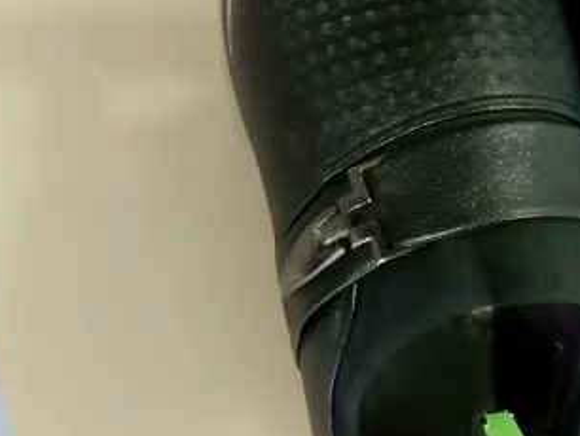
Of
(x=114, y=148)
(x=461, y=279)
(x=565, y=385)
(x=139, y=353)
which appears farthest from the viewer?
(x=139, y=353)

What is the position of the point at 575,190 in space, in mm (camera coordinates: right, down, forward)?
(62, -7, 141)

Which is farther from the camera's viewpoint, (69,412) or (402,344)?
(69,412)

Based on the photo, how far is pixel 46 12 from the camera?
19.8cm

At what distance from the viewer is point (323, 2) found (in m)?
0.163

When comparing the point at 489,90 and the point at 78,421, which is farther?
the point at 78,421

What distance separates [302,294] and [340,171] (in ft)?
0.103

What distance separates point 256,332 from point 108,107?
9.3 centimetres

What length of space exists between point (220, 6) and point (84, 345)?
12.4 centimetres

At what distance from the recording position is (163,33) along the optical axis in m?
0.206

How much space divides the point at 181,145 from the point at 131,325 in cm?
6.5

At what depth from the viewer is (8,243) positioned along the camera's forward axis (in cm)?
21.7

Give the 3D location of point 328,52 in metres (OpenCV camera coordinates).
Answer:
(0.010, -0.040, 0.162)

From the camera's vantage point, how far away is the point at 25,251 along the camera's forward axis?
218 mm

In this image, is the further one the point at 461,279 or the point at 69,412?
the point at 69,412

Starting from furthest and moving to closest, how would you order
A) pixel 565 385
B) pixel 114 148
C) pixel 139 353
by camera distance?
pixel 139 353 > pixel 114 148 > pixel 565 385

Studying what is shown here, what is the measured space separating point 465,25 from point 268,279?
0.116 metres

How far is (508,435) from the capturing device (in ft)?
0.408

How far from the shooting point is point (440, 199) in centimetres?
14.1

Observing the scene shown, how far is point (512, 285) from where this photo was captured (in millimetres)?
135

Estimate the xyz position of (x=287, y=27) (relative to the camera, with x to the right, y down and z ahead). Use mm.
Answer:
(0, -48, 170)

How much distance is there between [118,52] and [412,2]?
0.096 m

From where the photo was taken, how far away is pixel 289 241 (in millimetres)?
175
